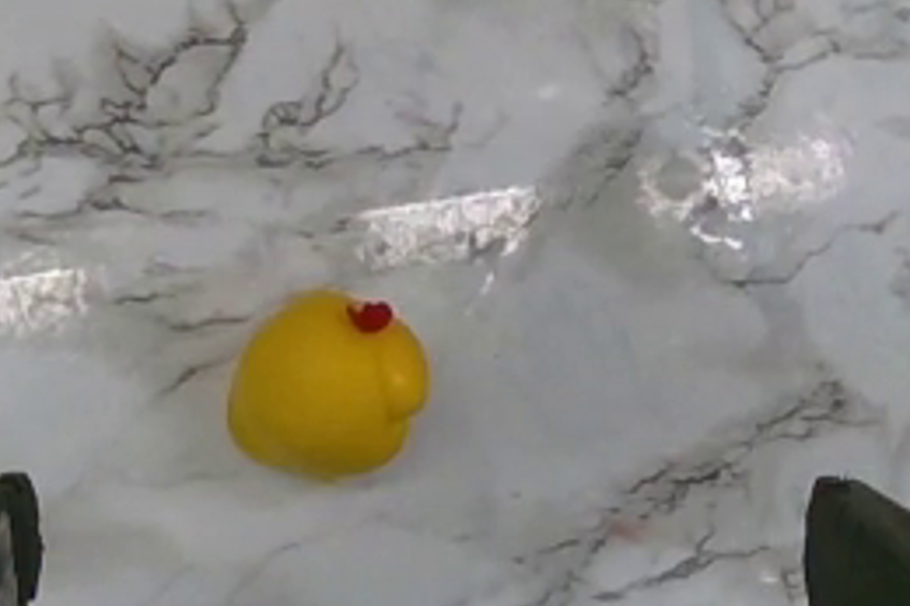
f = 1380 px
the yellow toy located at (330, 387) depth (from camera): 27.0 cm
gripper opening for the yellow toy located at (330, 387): 3.7 cm
